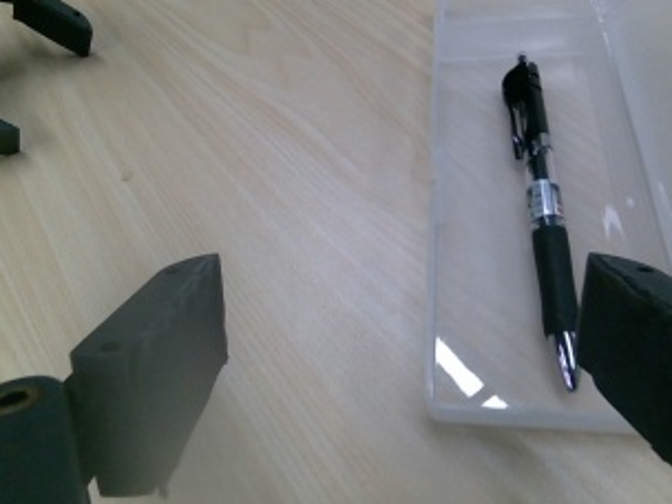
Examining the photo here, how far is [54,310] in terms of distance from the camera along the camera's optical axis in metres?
0.193

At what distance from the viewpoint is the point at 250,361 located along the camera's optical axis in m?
0.167

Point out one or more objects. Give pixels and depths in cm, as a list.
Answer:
- tray (467,120): 20.7 cm
- pen (542,215): 16.6 cm

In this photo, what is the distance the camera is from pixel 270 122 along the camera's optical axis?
0.229 m

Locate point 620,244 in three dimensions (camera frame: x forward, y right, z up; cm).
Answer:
(16.5, 10.1, 0.3)

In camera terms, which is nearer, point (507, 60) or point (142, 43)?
point (507, 60)

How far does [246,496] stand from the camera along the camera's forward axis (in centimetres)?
14.4

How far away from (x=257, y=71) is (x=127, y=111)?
0.070 metres

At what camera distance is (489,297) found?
0.163 meters

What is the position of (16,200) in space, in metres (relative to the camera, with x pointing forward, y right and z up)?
(0.231, -0.149, 0.024)

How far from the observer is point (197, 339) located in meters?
0.087

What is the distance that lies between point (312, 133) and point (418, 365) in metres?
0.118

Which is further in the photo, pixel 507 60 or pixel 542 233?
pixel 507 60

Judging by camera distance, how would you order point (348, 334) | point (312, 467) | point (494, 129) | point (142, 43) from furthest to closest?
1. point (142, 43)
2. point (494, 129)
3. point (348, 334)
4. point (312, 467)

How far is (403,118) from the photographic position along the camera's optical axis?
215mm

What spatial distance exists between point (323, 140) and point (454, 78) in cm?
6.9

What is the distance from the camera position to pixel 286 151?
21.7 centimetres

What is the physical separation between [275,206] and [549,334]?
0.379ft
